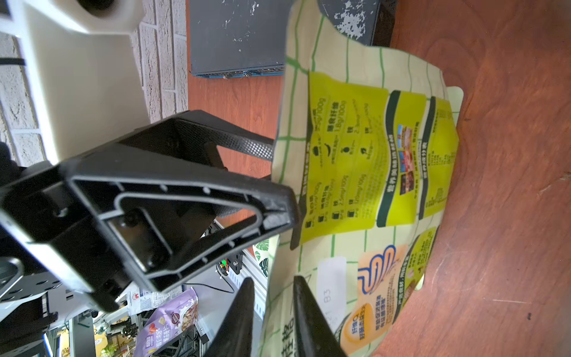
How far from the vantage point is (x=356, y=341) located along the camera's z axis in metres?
0.13

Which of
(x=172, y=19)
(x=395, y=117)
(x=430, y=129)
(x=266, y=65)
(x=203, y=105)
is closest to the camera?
(x=395, y=117)

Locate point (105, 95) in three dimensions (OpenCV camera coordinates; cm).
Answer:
(-8.9, -3.9, 10.4)

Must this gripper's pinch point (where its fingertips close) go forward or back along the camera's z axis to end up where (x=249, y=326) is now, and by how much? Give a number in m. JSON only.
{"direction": "back", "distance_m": 0.019}

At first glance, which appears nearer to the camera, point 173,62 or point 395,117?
point 395,117

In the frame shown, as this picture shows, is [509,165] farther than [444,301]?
No

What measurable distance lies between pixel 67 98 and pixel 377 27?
0.25m

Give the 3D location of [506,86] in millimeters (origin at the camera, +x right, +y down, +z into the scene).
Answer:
(192, -69, 166)

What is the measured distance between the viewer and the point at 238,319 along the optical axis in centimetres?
6.9

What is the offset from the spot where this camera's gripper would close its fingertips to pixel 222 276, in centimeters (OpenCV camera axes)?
(-16.6, 23.8, 52.0)

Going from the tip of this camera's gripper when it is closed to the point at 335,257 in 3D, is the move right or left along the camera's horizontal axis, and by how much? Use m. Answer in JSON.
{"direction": "right", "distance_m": 0.033}

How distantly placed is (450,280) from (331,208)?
8.14 inches

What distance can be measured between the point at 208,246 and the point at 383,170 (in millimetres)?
103

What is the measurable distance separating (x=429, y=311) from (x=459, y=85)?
22.7 centimetres

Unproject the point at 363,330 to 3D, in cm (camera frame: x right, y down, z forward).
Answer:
(6.0, 9.8, 13.5)

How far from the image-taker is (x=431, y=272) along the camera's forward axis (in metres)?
0.22

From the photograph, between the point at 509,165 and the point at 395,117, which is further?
the point at 509,165

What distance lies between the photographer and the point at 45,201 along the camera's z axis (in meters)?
0.08

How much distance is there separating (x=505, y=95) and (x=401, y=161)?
131mm

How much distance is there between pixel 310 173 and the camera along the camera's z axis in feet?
0.30

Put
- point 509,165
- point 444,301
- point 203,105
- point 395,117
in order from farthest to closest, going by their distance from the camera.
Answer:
point 203,105, point 444,301, point 509,165, point 395,117

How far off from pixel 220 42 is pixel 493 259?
48.8 centimetres

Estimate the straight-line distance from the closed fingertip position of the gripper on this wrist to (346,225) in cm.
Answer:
4.9

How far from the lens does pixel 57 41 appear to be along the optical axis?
3.32 inches

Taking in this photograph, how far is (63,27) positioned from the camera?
0.08 metres

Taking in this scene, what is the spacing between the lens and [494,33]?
0.548ft

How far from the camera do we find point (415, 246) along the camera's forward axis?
0.508 ft
